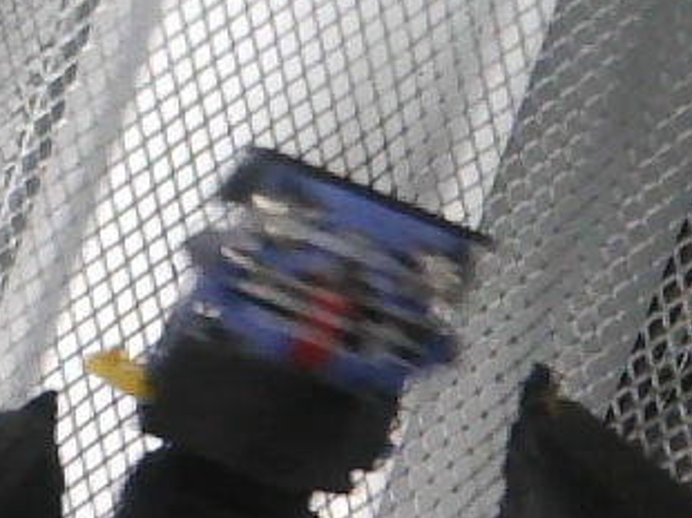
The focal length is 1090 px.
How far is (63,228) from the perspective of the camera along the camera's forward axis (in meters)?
0.258

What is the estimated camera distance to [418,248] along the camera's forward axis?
5.64 inches

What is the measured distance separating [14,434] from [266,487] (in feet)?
0.158

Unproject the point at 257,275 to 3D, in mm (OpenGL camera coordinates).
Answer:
(-11, -2, -141)

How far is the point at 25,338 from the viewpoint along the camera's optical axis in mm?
263

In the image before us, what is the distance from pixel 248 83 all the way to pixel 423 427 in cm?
9.0

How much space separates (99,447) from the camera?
26.5cm

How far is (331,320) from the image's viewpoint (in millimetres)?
141

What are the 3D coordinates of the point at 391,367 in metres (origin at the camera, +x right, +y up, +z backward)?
(0.006, -0.014, -0.142)

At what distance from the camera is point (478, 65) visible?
9.97 inches

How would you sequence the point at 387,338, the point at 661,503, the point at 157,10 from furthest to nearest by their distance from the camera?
the point at 157,10 → the point at 387,338 → the point at 661,503

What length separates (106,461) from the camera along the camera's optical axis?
0.868 feet

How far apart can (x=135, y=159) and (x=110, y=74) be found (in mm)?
21

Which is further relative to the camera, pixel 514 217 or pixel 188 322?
pixel 514 217

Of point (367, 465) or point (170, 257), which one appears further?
point (170, 257)

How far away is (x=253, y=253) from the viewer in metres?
0.142

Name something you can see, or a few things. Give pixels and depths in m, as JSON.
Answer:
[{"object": "button", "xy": [277, 409], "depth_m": 0.141}]

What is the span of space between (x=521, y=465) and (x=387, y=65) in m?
0.157
